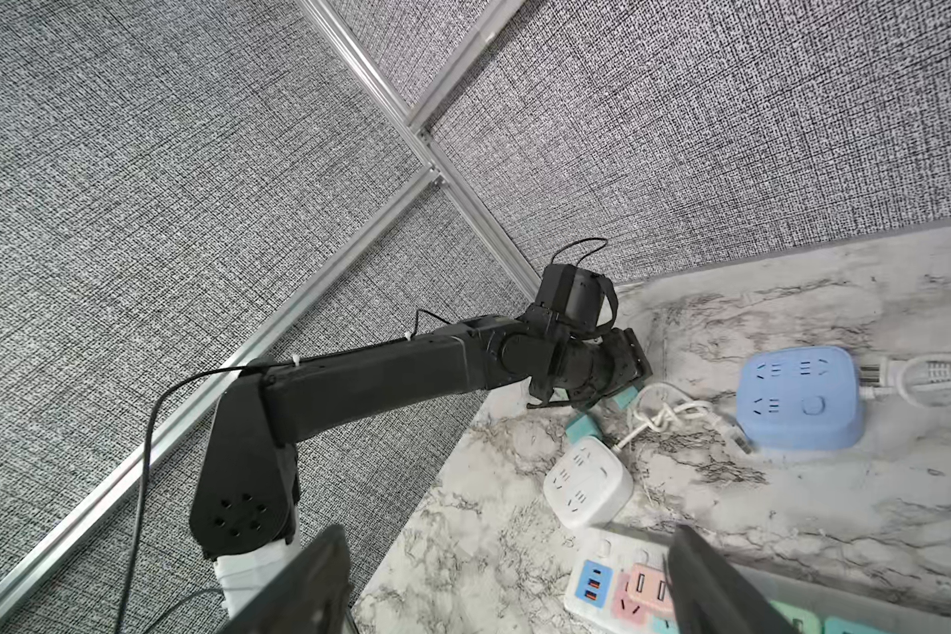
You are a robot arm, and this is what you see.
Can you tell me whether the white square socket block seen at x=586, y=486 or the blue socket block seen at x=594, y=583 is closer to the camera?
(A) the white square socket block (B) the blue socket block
(B)

